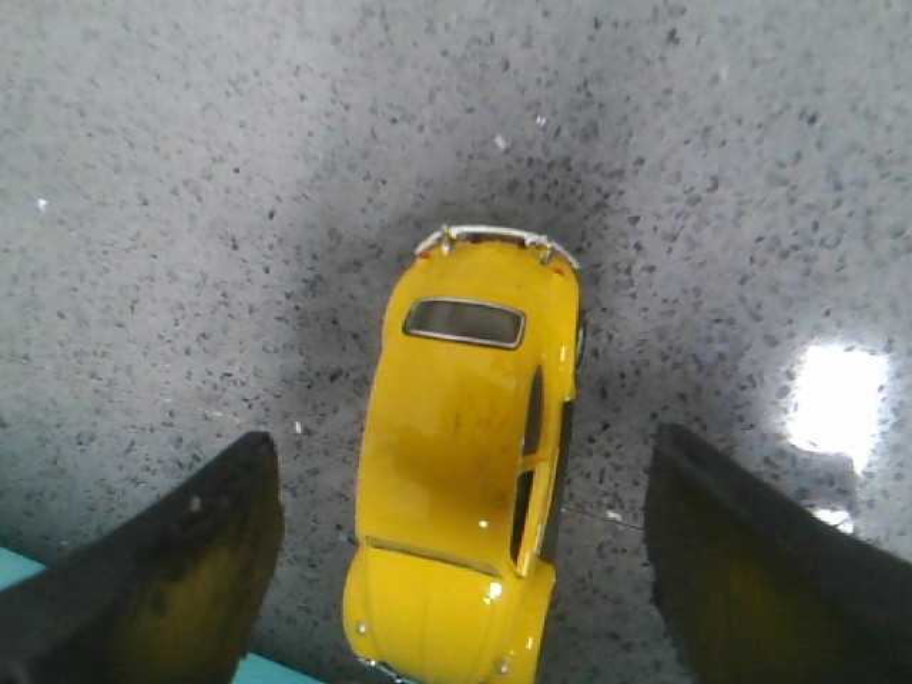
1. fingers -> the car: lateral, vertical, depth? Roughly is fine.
0 centimetres to the right, then 0 centimetres up, then 2 centimetres forward
